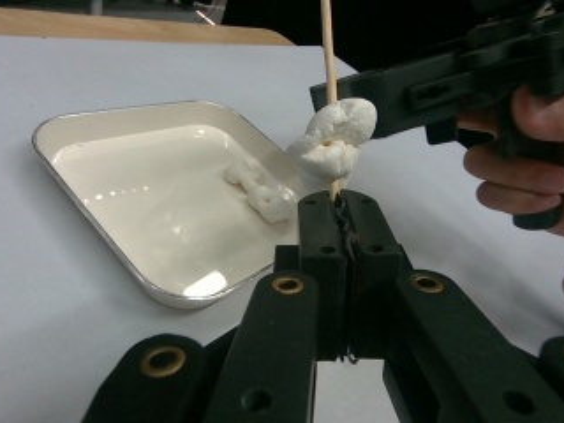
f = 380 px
**Please tell me the depth of the tray located at 83,212 as seen from the camera. Round it. Tell me briefly.**
About 19 centimeters.

**Please tell me the depth of the point at 450,259 as seen from the camera. Round it. Tell me briefly.**
About 30 centimeters.

**Please tell me the depth of the point at 325,231 as seen from the camera. Round it. Tell me briefly.**
About 9 centimeters.

**Please tell me the depth of the point at 550,282 as seen from the camera. Round it. Tell me briefly.**
About 34 centimeters.

**Please tell me the depth of the point at 185,173 as seen from the camera. Round it. Tell me briefly.**
About 26 centimeters.

**Please tell me the depth of the point at 53,155 as seen from the camera. Round it. Tell me briefly.**
About 23 centimeters.

**So is the point at 305,25 further from the camera than 50 centimeters, would you say?**
Yes

**What's the camera's distance to the point at 307,39? Round it. Tell me briefly.**
109 centimeters or so.

